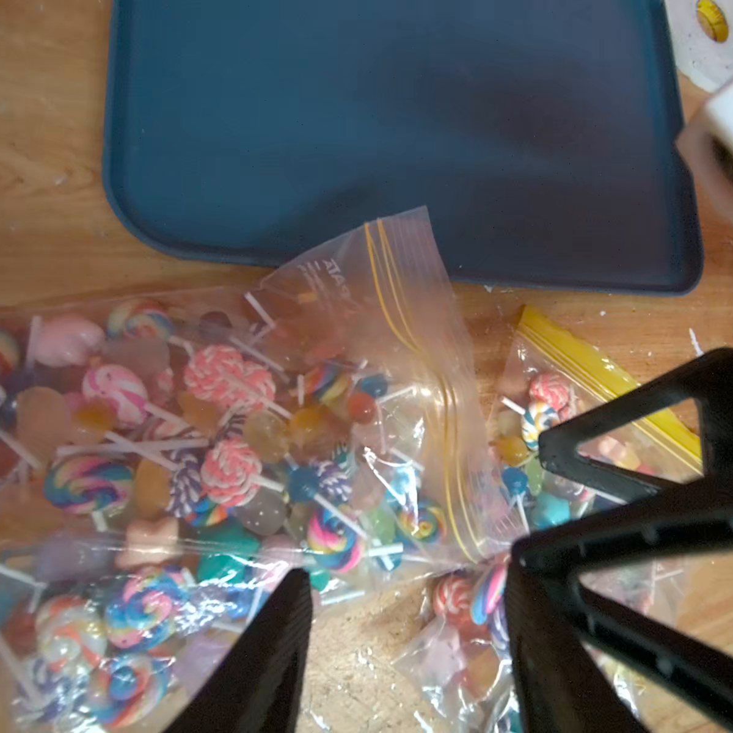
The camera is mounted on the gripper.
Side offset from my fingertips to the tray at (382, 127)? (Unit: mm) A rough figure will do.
left 12 mm
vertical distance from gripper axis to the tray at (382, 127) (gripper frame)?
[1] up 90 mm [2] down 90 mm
1
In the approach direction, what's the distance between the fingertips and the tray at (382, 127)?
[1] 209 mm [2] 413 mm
1
